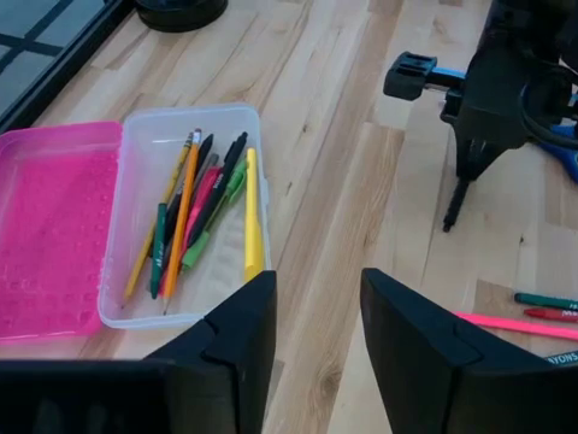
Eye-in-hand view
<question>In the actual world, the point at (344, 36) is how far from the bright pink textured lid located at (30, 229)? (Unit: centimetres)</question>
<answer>41.7 cm</answer>
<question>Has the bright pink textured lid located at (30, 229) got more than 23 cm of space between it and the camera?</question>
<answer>Yep</answer>
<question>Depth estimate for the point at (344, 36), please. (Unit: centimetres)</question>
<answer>49.5 cm</answer>
